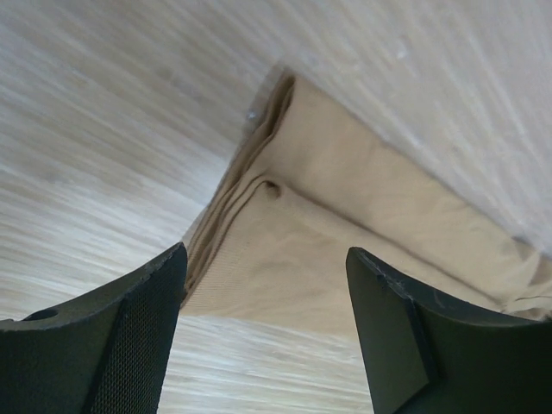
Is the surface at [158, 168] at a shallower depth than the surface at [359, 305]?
Nope.
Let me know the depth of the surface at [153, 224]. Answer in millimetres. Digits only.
185
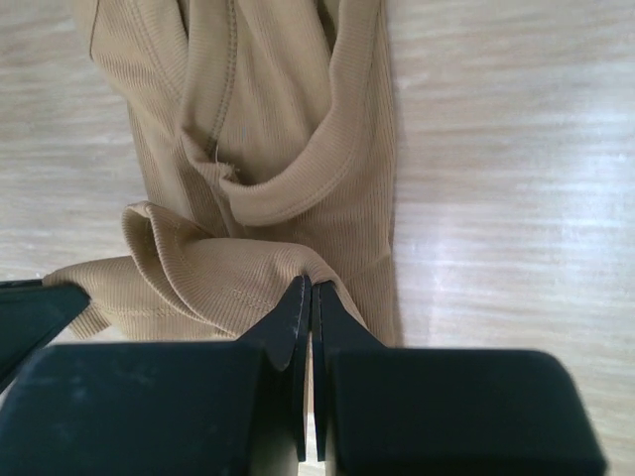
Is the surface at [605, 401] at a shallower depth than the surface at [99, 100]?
Yep.
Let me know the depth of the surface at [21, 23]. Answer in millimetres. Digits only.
226
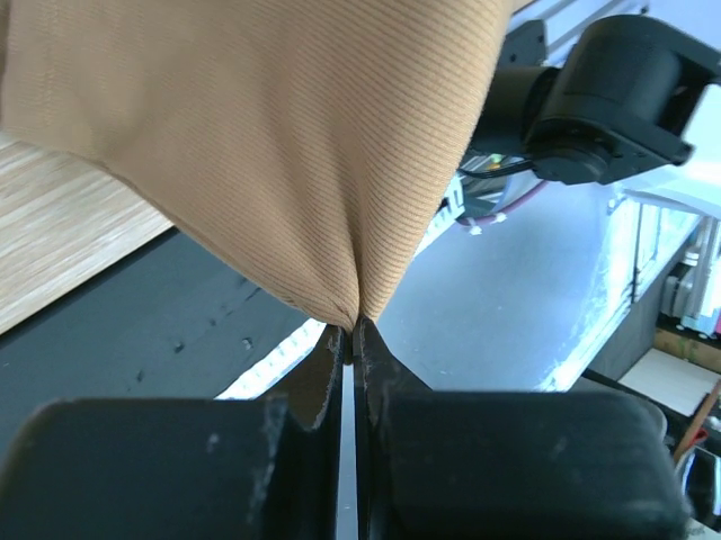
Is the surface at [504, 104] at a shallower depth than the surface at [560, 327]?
Yep.
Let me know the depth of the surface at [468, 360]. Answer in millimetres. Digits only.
480
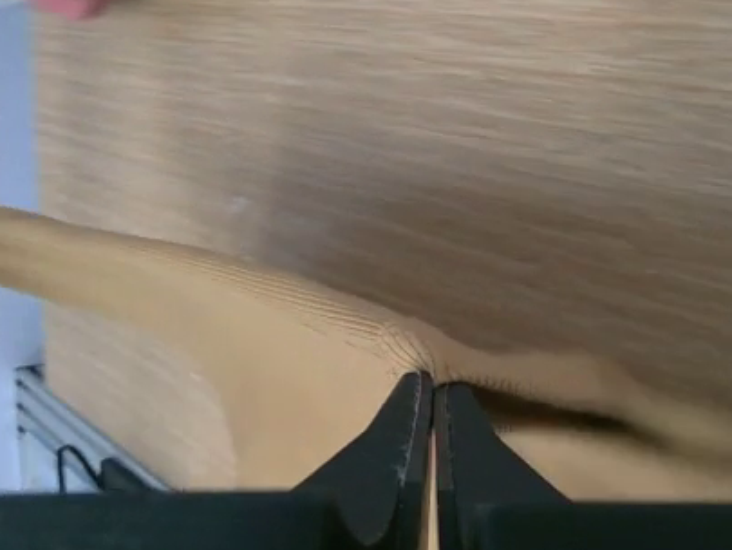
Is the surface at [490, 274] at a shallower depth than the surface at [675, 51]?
Nope.
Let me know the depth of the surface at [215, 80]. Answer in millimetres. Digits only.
497
